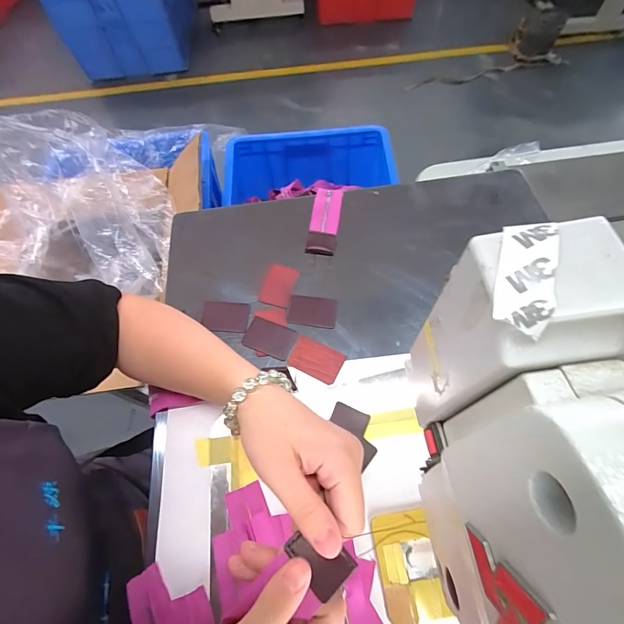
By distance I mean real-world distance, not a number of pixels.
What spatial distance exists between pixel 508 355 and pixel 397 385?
0.786ft

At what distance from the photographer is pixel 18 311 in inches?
9.38

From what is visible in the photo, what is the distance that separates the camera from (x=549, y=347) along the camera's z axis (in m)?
0.104

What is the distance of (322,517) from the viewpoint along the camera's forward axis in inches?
7.61

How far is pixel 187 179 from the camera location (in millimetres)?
763

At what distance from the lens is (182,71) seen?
6.687ft

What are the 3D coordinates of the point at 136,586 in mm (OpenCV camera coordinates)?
(-141, 220, 281)

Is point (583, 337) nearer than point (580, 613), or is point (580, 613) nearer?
point (580, 613)

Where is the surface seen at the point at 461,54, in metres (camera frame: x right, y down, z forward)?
(0.885, -1.521, 2.079)

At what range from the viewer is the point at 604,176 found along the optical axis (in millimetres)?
502

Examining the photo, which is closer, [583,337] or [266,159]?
[583,337]

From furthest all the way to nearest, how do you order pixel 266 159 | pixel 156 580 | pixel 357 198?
pixel 266 159 → pixel 357 198 → pixel 156 580

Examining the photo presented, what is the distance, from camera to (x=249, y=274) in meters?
0.414

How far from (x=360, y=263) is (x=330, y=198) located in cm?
10.3

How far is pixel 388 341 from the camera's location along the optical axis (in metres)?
0.363

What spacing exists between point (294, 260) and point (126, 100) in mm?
2216

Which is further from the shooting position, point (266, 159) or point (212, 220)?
point (266, 159)

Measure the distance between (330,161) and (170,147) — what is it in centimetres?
37.4

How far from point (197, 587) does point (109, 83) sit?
2.663m

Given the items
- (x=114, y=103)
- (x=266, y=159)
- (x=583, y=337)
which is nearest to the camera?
(x=583, y=337)

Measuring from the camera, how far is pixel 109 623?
1.038 ft

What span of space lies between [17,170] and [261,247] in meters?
0.507

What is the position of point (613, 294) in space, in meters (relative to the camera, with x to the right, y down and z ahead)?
(0.088, -0.005, 0.103)
